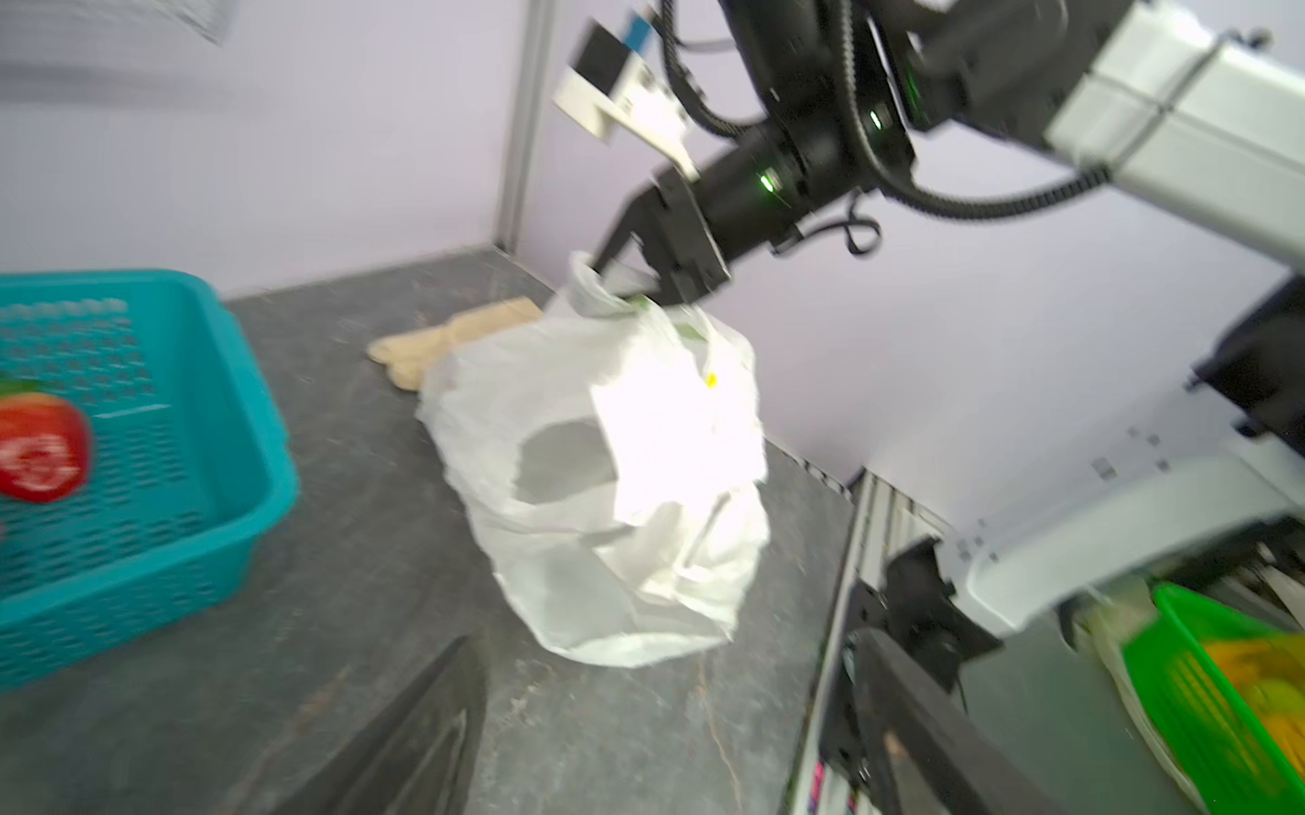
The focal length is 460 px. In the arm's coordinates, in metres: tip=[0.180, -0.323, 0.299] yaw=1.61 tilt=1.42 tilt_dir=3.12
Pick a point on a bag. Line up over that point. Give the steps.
Bag: pixel (618, 409)
Going straight down, the gripper lands: below the image
Error right in the image ≈ -0.003 m
Error up in the image ≈ 0.136 m
Image right, in the arm's axes = (cos(yaw), sin(yaw)) = (cos(1.61), sin(1.61)) = (-0.039, 0.999)
Image up, in the arm's axes = (-sin(yaw), cos(yaw)) = (-0.999, -0.039)
Move = error right * image right + error up * image up = -0.003 * (-0.039, 0.999) + 0.136 * (-0.999, -0.039) = (-0.136, -0.008) m
Goal = tip + move = (0.180, -0.323) + (-0.136, -0.008) = (0.044, -0.331) m
Distance to move = sqrt((-0.136)^2 + (-0.008)^2) = 0.136 m
Lined up already (within 0.02 m)? 0.136 >= 0.02, so no
